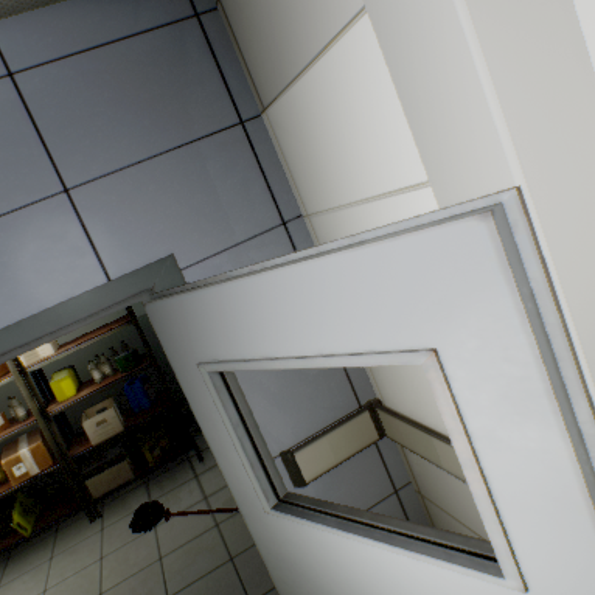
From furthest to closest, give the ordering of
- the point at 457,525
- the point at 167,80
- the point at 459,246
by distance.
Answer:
1. the point at 457,525
2. the point at 167,80
3. the point at 459,246

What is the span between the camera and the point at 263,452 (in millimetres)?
1978

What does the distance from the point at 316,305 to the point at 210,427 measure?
95 centimetres

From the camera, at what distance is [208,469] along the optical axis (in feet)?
16.5

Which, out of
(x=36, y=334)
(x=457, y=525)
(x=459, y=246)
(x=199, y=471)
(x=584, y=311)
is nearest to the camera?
(x=459, y=246)

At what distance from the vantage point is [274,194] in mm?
2271

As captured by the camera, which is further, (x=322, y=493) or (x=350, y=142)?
(x=322, y=493)

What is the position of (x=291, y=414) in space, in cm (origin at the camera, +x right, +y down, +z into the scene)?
(-4, 55, 236)

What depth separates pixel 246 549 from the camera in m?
3.64

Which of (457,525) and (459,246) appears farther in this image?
(457,525)

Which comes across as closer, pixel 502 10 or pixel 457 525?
pixel 502 10

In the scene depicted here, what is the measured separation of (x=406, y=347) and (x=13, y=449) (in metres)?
4.98

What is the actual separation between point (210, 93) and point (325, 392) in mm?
1469

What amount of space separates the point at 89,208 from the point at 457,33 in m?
1.51

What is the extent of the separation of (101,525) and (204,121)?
4.25m

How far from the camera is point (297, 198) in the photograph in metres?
2.29

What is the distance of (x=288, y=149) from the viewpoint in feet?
7.05

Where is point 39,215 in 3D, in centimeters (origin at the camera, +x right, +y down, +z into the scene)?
(-104, -33, 191)

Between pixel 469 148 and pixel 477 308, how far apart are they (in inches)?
16.2

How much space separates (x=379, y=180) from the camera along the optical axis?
165cm

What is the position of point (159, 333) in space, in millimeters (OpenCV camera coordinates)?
(-571, 145, 1990)

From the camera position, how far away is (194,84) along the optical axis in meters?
2.11

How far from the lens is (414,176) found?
1488 mm
